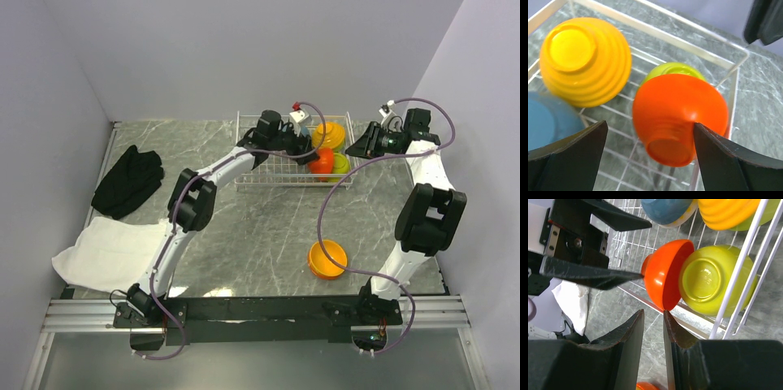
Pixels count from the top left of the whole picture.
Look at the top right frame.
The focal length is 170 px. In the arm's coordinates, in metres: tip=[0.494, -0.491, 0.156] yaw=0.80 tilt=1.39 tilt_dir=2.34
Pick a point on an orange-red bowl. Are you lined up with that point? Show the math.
Orange-red bowl: pixel (679, 117)
Going straight down, the gripper lands at: (645, 135)
Offset right in the picture ~ 0.027 m
Offset up in the picture ~ 0.011 m
Picture right, in the arm's axes = (cos(yaw), sin(yaw)) = (cos(0.80), sin(0.80)) = (0.697, 0.717)
Picture up, in the arm's axes = (-sin(yaw), cos(yaw)) = (-0.717, 0.697)
Move = offset right * picture right + offset up * picture up = 0.027 * (0.697, 0.717) + 0.011 * (-0.717, 0.697) = (0.011, 0.027) m
Target = tip + move = (0.494, -0.491) + (0.011, 0.027) = (0.505, -0.464) m
Length of the move = sqrt(0.011**2 + 0.027**2) = 0.029 m
Lined up (within 0.02 m)? 0.029 >= 0.02, so no
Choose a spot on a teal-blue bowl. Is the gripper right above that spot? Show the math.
Teal-blue bowl: pixel (539, 126)
Going straight down, the gripper lands at: (645, 135)
Offset right in the picture ~ -0.098 m
Offset up in the picture ~ -0.001 m
Picture right, in the arm's axes = (cos(yaw), sin(yaw)) = (cos(0.80), sin(0.80)) = (0.697, 0.717)
Picture up, in the arm's axes = (-sin(yaw), cos(yaw)) = (-0.717, 0.697)
Move = offset right * picture right + offset up * picture up = -0.098 * (0.697, 0.717) + (-0.001) * (-0.717, 0.697) = (-0.068, -0.071) m
Target = tip + move = (0.494, -0.491) + (-0.068, -0.071) = (0.426, -0.562) m
Length of the move = sqrt((-0.068)**2 + (-0.071)**2) = 0.098 m
Lined up (within 0.02 m)? 0.098 >= 0.02, so no
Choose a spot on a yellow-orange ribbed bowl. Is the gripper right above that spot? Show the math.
Yellow-orange ribbed bowl: pixel (583, 61)
Going straight down, the gripper lands at: (645, 135)
Offset right in the picture ~ -0.075 m
Offset up in the picture ~ 0.076 m
Picture right, in the arm's axes = (cos(yaw), sin(yaw)) = (cos(0.80), sin(0.80)) = (0.697, 0.717)
Picture up, in the arm's axes = (-sin(yaw), cos(yaw)) = (-0.717, 0.697)
Move = offset right * picture right + offset up * picture up = -0.075 * (0.697, 0.717) + 0.076 * (-0.717, 0.697) = (-0.107, -0.001) m
Target = tip + move = (0.494, -0.491) + (-0.107, -0.001) = (0.387, -0.492) m
Length of the move = sqrt((-0.107)**2 + (-0.001)**2) = 0.107 m
Lined up (within 0.02 m)? 0.107 >= 0.02, so no
